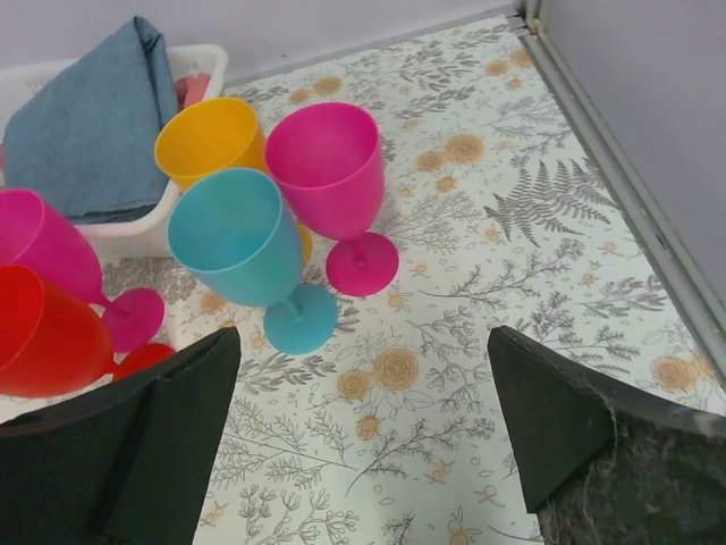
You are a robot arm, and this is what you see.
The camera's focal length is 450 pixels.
(1) Please report the distance between the lens and the surface at (376, 28).
Solution: 63.4 cm
(2) Please report the distance between the lens and the surface at (659, 86).
Solution: 41.4 cm
(3) Please report the distance between the lens and the surface at (376, 36).
Solution: 64.2 cm
(4) Please report the distance between the lens and the surface at (487, 358).
Solution: 38.5 cm
(5) Please report the distance between the lens and the surface at (397, 528).
Solution: 33.3 cm
(6) Please report the distance between the lens and the surface at (706, 259).
Solution: 39.1 cm
(7) From the surface at (487, 358), how far is the surface at (659, 86)?
Solution: 30.5 cm
